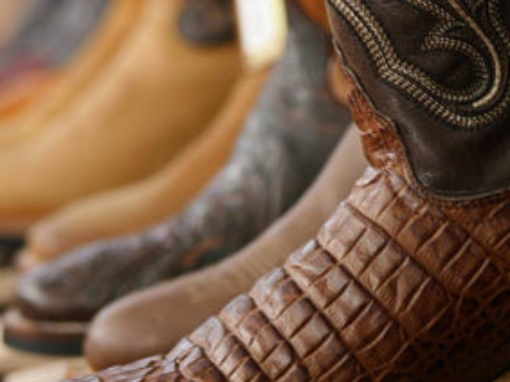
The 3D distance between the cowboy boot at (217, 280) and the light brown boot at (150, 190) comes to 26.1 cm.
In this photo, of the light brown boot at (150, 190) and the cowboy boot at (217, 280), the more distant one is the light brown boot.
